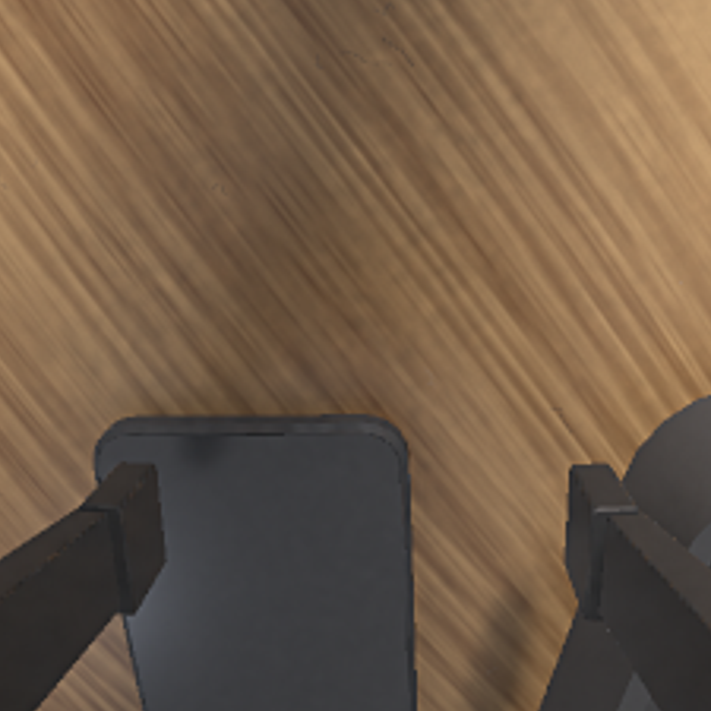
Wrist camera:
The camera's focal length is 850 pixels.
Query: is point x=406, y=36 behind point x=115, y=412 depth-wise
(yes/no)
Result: No.
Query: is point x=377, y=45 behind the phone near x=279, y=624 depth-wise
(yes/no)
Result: No.
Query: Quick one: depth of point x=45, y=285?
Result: About 0.181m.
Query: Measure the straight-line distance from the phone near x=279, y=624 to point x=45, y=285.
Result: About 0.094m.
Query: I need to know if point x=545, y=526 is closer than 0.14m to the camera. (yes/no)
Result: No.
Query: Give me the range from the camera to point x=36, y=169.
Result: About 0.174m.
